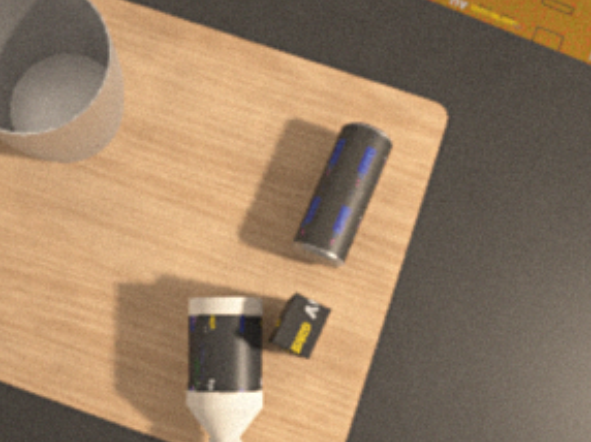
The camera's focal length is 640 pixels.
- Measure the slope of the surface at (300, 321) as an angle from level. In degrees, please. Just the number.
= 0
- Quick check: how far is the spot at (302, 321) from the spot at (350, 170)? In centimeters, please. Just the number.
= 15.4
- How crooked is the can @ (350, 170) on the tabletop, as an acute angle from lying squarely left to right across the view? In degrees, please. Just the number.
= 67
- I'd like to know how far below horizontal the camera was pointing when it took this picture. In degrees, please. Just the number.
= 78
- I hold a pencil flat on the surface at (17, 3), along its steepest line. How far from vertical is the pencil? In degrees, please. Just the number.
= 1
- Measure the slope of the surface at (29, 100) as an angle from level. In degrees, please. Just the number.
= 0
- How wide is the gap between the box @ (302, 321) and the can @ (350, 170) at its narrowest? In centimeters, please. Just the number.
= 4.4
